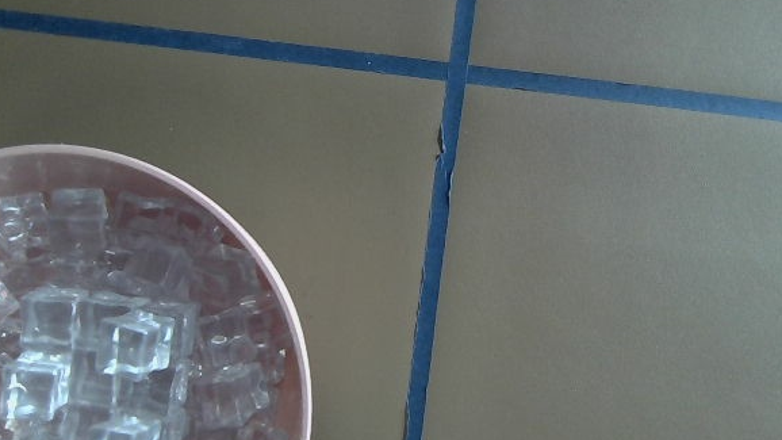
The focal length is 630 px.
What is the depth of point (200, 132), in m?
0.333
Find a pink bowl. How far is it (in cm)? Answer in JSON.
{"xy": [19, 169], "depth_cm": 25.5}
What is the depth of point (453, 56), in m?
0.332
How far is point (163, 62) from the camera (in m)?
0.333
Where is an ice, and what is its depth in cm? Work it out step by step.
Position in the image: (37, 377)
Endpoints: (33, 417), (37, 352)
Size in pixels = sqrt((37 - 33)^2 + (417 - 352)^2) = 65 px
Actual size ≈ 3.0 cm
Depth = focal length * actual size / size in pixels = 630 * 3.0 / 65 = 29.1 cm
